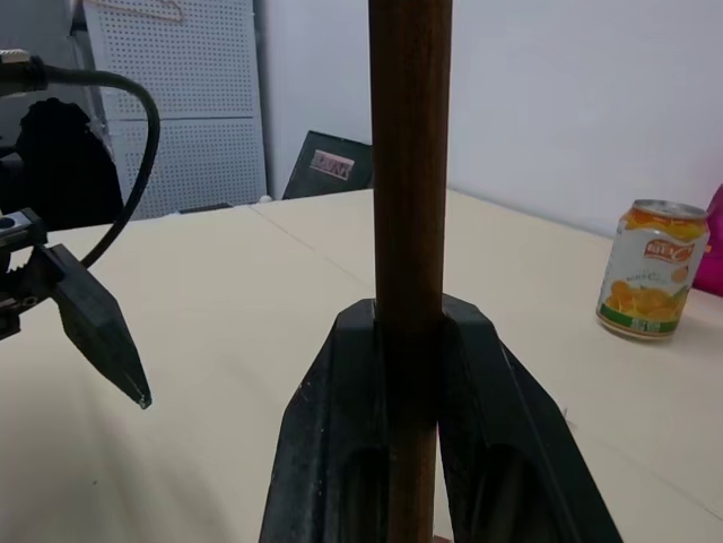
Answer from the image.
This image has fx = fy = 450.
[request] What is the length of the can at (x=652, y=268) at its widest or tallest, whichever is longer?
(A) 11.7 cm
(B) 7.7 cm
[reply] A
